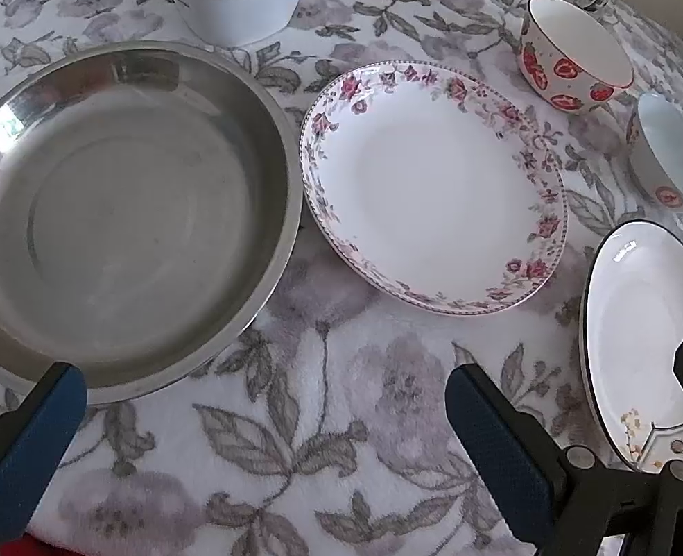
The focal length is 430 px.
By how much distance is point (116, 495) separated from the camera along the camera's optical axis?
180mm

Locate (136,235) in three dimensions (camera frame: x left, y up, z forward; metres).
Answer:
(0.119, 0.024, 0.227)

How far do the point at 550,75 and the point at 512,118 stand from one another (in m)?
0.07

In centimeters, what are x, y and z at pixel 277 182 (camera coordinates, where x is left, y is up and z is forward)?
(3.5, 5.3, 22.8)

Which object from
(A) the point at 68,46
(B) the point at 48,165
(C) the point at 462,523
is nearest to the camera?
(C) the point at 462,523

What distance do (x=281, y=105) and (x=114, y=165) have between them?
120mm

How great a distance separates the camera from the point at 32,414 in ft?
0.23

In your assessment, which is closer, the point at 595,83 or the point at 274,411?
the point at 274,411

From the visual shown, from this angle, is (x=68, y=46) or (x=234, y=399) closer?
(x=234, y=399)

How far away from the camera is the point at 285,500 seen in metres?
0.20

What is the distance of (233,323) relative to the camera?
0.622 feet

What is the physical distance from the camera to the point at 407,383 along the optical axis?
0.747ft

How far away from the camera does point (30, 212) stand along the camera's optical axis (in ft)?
0.71

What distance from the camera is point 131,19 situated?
0.917 feet

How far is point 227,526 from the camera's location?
18.7 centimetres

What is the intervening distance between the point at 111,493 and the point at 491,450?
192 millimetres

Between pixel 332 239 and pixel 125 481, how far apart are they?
16.9 centimetres

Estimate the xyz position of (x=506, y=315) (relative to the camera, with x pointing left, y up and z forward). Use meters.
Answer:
(-0.103, -0.024, 0.250)

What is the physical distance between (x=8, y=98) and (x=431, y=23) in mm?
354

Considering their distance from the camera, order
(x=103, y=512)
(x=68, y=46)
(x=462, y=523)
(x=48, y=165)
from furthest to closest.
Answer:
(x=68, y=46), (x=48, y=165), (x=462, y=523), (x=103, y=512)

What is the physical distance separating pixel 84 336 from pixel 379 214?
18.6 cm

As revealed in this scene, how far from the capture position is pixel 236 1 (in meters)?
0.23

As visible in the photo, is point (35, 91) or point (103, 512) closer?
point (103, 512)
